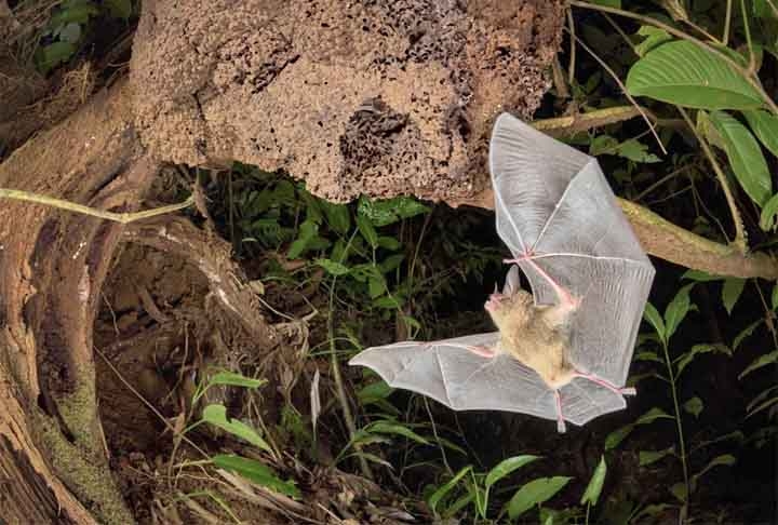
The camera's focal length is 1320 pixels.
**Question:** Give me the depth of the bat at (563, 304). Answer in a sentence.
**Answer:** I'd estimate 83.6 centimetres.

